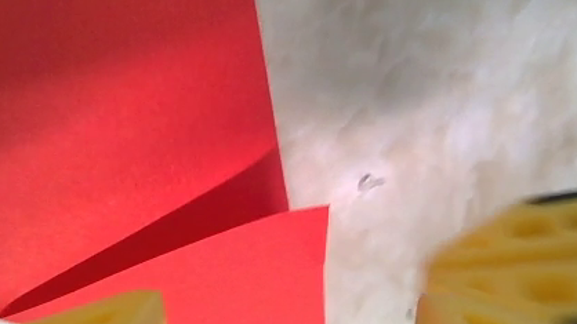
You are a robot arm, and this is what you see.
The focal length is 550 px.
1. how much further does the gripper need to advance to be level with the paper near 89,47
7.0cm
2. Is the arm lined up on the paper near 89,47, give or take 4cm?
no
